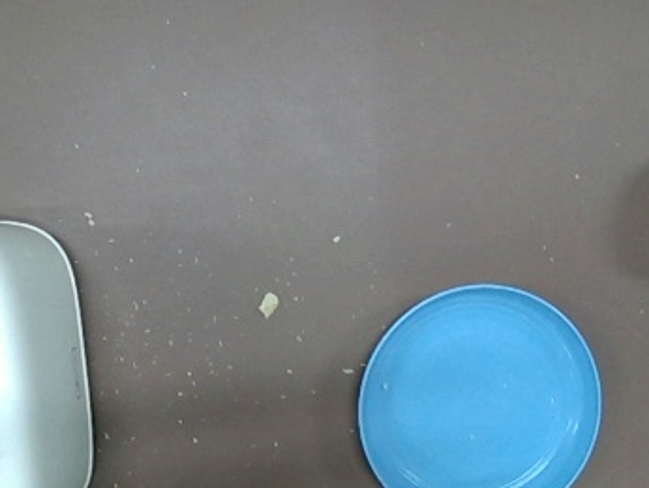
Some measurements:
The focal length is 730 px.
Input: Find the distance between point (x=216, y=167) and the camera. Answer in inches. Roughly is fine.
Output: About 23 in from the camera.
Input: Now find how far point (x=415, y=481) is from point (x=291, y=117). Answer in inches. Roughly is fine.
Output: Approximately 12 in.
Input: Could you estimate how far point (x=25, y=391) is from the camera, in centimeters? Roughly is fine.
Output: Close to 41 cm.
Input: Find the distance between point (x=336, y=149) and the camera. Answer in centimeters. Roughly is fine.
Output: It's about 58 cm away.
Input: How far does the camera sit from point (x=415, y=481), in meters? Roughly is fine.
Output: Its depth is about 0.58 m.
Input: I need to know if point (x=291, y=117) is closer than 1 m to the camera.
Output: yes
